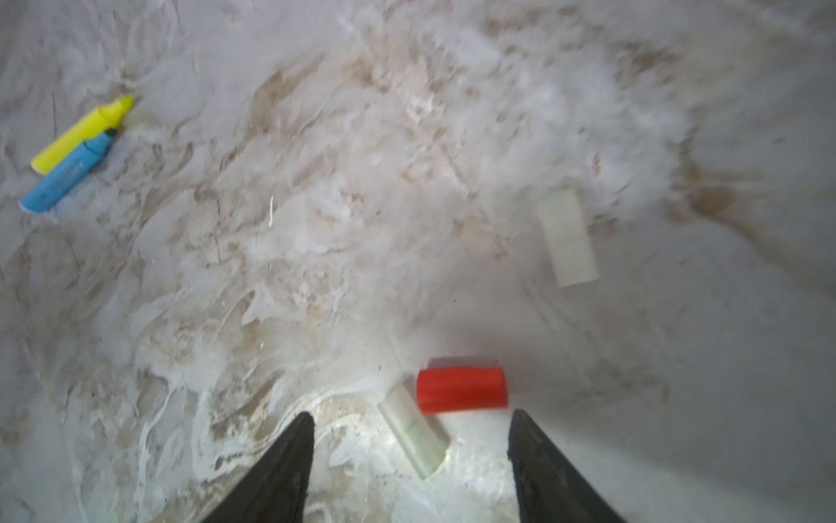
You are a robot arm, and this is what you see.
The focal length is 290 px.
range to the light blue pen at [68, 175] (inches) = 9.5
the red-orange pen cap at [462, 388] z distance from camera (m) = 0.127
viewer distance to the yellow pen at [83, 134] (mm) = 235
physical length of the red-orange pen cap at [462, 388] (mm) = 39
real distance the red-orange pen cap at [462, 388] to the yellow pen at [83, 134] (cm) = 33.8
